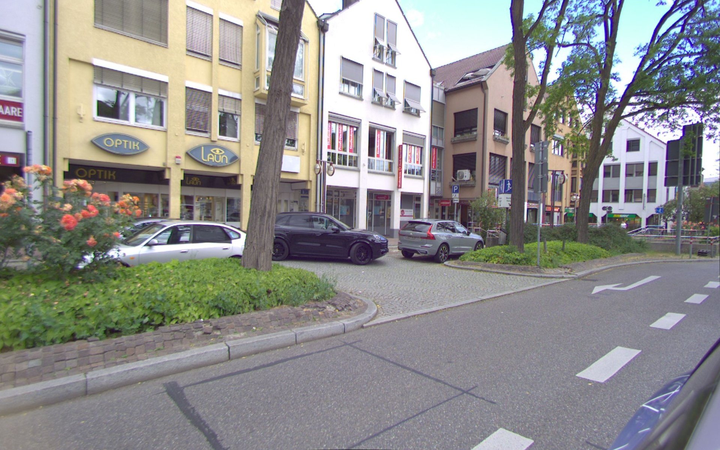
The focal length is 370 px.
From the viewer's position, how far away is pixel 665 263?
14.5m

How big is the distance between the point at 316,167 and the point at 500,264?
9.86 meters

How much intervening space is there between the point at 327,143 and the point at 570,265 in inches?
540

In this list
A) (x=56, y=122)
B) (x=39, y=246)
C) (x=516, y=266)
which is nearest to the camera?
(x=39, y=246)

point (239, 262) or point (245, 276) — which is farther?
point (239, 262)

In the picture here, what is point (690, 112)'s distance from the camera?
18485 mm

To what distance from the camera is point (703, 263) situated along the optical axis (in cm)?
1478

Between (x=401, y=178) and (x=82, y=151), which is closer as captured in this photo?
(x=82, y=151)

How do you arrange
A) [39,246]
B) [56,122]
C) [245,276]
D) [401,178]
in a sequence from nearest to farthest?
1. [39,246]
2. [245,276]
3. [56,122]
4. [401,178]

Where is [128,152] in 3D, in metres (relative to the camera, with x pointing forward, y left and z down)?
(14.63, 8.91, -2.60)

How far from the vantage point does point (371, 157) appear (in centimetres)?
2352

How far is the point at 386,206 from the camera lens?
28091mm

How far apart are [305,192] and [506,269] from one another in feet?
47.9

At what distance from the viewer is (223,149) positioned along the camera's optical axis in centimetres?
1709

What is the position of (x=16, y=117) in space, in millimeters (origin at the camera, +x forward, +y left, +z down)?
(12708, 11567, -3405)

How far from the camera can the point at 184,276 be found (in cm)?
530

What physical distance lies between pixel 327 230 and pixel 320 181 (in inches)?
329

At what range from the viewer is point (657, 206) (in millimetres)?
47810

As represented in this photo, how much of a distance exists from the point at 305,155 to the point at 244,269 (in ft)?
48.6

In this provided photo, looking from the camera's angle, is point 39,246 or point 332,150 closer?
point 39,246

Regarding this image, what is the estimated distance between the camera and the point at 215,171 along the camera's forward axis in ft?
56.5

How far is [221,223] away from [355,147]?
15.3 metres

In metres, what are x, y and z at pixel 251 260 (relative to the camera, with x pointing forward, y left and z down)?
(6.47, 1.81, 0.66)
